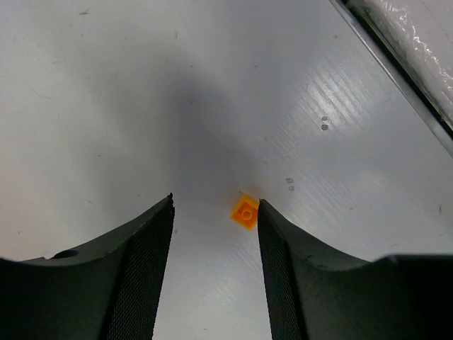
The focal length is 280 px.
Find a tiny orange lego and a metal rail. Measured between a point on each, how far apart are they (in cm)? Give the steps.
Tiny orange lego: pixel (245, 211), depth ≈ 17.7 cm
Metal rail: pixel (390, 67), depth ≈ 15.8 cm
Difference in the image plane ≈ 11.8 cm
Depth difference = 17.7 − 15.8 = 1.9 cm
Total distance = √(difference in the image plane² + depth difference²) = √(11.8² + 1.9²) = 12.0 cm
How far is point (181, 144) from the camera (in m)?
0.179
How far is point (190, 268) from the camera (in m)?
0.197
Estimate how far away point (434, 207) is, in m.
0.173
